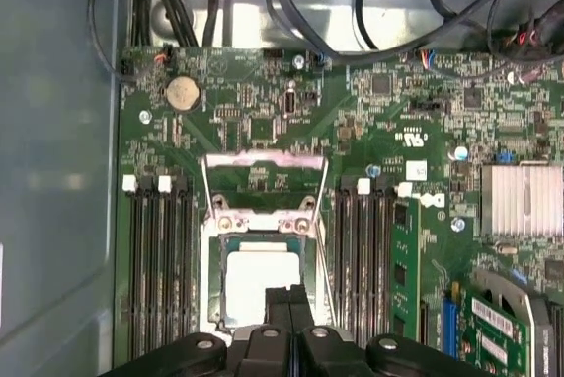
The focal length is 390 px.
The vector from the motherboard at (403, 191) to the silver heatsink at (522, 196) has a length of 8cm.
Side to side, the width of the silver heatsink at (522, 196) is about 5cm.
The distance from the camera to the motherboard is 22cm.
